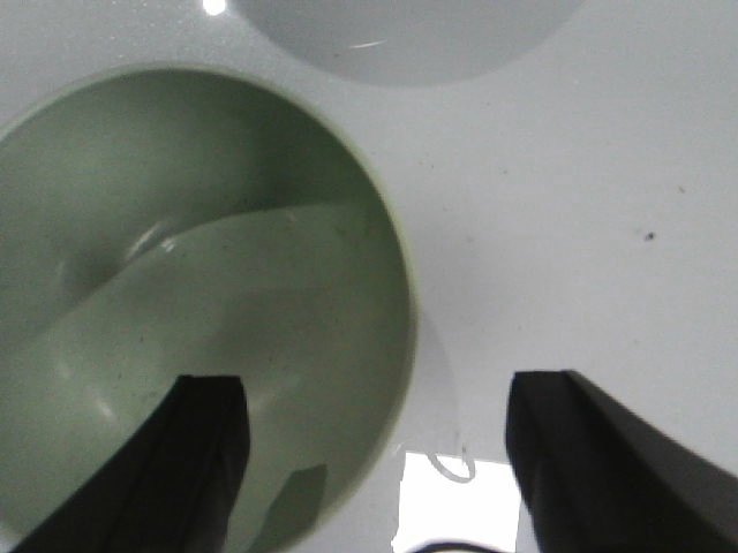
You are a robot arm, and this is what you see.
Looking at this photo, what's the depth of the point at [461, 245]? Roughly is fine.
Roughly 0.21 metres.
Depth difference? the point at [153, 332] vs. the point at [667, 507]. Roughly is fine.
The point at [153, 332] is 0.14 metres farther back.
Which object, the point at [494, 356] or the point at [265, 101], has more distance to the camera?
The point at [494, 356] is more distant.
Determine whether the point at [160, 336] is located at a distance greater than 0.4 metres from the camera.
No
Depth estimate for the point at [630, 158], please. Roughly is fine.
Roughly 0.22 metres from the viewpoint.
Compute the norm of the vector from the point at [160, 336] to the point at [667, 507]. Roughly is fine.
It's about 0.18 metres.
